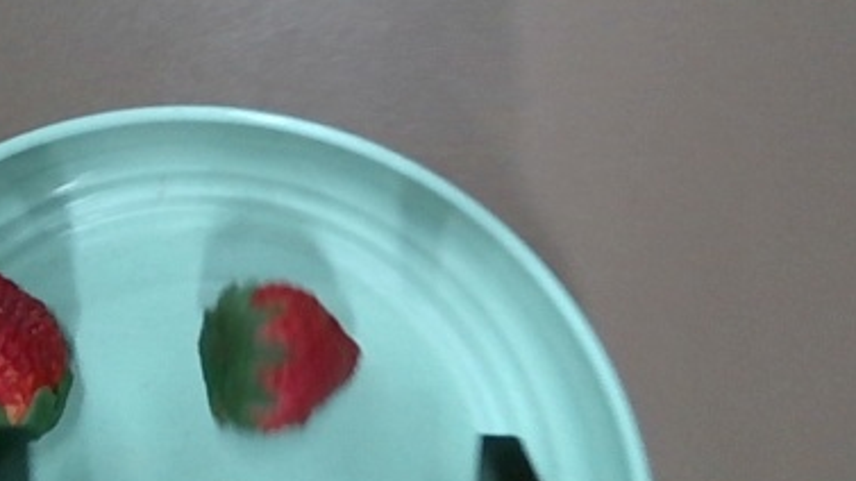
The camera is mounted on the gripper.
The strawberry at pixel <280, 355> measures 3 cm across.
